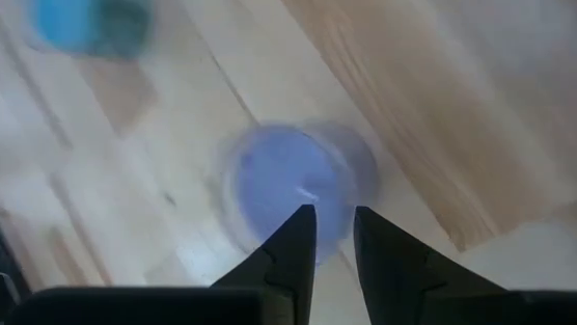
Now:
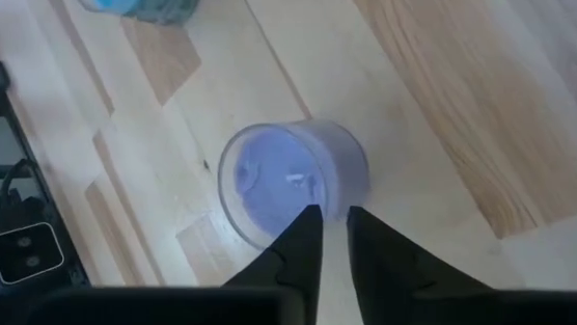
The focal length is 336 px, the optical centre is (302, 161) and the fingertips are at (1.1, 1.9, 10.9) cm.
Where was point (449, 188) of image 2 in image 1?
[410, 207]
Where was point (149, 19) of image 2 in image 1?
[101, 56]
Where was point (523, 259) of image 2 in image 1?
[485, 269]
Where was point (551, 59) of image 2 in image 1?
[492, 81]
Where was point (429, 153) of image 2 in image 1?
[387, 173]
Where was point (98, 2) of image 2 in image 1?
[43, 43]
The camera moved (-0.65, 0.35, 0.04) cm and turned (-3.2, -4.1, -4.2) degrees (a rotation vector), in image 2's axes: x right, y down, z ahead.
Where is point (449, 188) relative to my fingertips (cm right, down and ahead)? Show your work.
In image 1: (410, 207)
Lens distortion: small
With the camera's turn undone = (410, 207) rotated by (3.2, 4.1, 4.2) degrees = (433, 198)
Disparity in x = 433 − 449 = -16 px
Pixels from centre = 433 − 302 = 131 px
Depth = (focal length × move right − pixels from centre × move ahead) / disparity = (336 × (-0.65) − 131 × 0.04) / (-16) = (-218.4 − 5.24) / (-16) = -223.64 / (-16) = 14.0 cm
Right of the camera = (x − centre x) × depth / focal length = (449 − 302) × 14.0 / 336 = 6.1 cm
Down from the camera = (y − centre y) × depth / focal length = (188 − 161) × 14.0 / 336 = 1.1 cm
Offset = (right, down, depth) − fingertips = (6.1, 1.1, 14.0) − (1.1, 1.9, 10.9) = (5.0, -0.8, 3.1) cm
Would the fingertips close on that exact spot? no
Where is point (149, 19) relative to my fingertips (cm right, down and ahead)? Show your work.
In image 1: (101, 56)
Lens distortion: small, but the point shifts too little to triangulate reliably
Depth by eye ≈ 17.5 cm
Right of the camera ≈ -8.1 cm
Down from the camera ≈ -7.5 cm
Offset = (right, down, depth) − fingertips = (-8.1, -7.5, 17.5) − (1.1, 1.9, 10.9) = (-9.2, -9.4, 6.6) cm
Would the fingertips close on that exact spot? no
